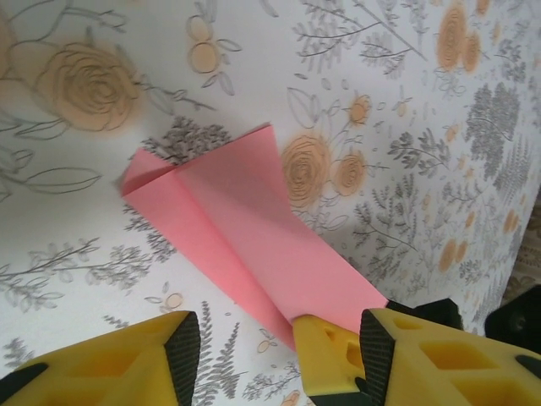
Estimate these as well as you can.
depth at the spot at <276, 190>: 16.7 cm
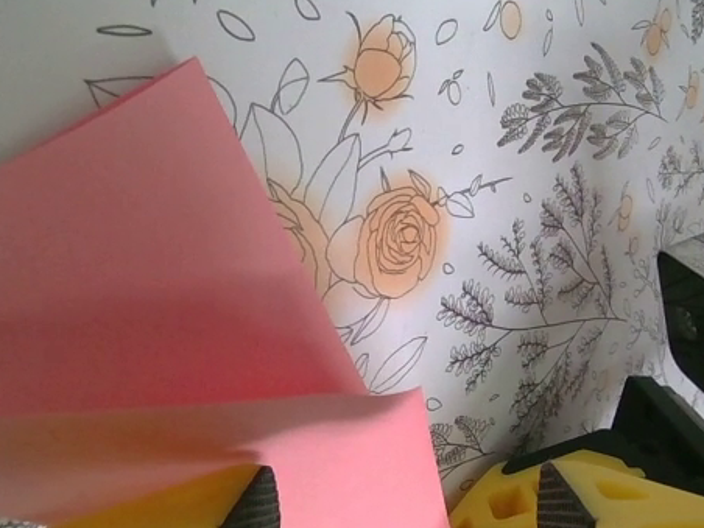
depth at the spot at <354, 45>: 12.1 cm
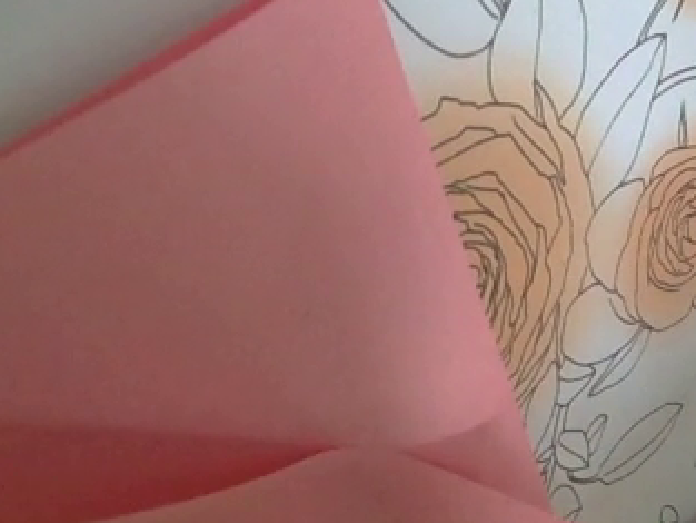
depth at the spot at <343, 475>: 8.4 cm
